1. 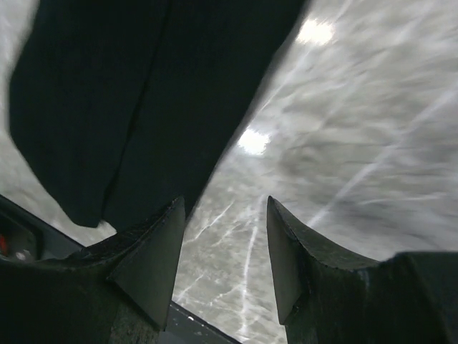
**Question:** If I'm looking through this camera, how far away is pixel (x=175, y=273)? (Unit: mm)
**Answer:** 128 millimetres.

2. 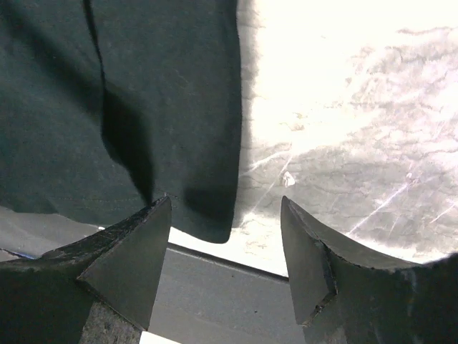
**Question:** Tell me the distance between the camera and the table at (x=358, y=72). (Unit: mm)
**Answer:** 118 millimetres.

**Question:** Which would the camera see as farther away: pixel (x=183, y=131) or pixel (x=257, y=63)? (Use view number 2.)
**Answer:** Pixel (x=183, y=131).

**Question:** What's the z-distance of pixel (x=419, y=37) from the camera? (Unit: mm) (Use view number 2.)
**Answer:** 107 millimetres.

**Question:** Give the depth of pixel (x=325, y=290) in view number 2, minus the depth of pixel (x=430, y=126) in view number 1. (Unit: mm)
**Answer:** -81 millimetres.

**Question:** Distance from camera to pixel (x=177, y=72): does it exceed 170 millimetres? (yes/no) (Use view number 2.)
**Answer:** No.

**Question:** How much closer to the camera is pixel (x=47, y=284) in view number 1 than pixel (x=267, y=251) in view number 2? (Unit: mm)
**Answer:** 134 millimetres.

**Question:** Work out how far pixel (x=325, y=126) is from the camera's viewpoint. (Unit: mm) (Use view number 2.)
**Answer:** 133 millimetres.

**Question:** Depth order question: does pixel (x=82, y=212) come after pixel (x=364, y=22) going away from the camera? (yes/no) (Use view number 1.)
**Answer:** Yes.

